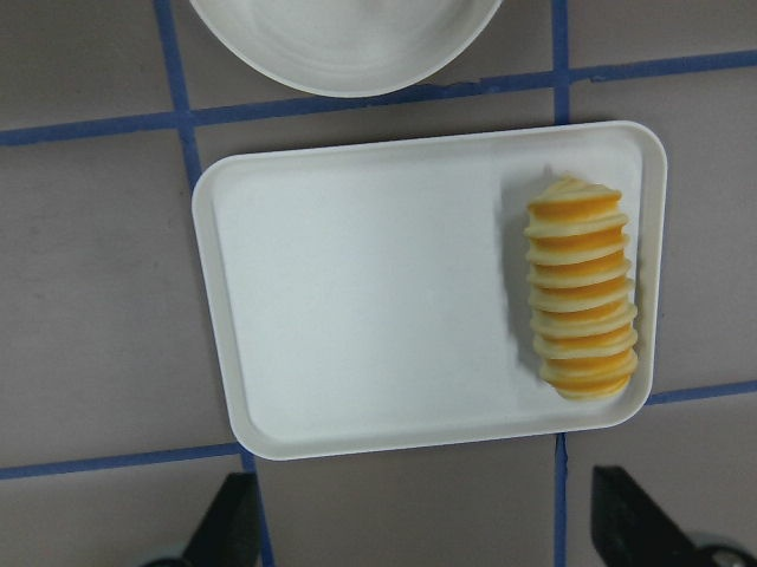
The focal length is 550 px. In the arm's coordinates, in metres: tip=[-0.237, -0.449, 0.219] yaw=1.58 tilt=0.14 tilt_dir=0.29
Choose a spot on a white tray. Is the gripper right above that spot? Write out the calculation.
White tray: pixel (363, 266)
Spot straight below the gripper: (385, 287)
Error right in the picture ≈ -0.015 m
Error up in the picture ≈ 0.016 m
Picture right, in the arm's axes = (cos(yaw), sin(yaw)) = (cos(1.58), sin(1.58)) = (-0.009, 1.000)
Picture up, in the arm's axes = (-sin(yaw), cos(yaw)) = (-1.000, -0.009)
Move = error right × picture right + error up × picture up = -0.015 × (-0.009, 1.000) + 0.016 × (-1.000, -0.009) = (-0.016, -0.015) m
Target = tip + move = (-0.237, -0.449) + (-0.016, -0.015) = (-0.253, -0.464) m
Length of the move = √((-0.016)² + (-0.015)²) = 0.022 m
Lined up (within 0.02 m)? 0.022 ≥ 0.02, so no
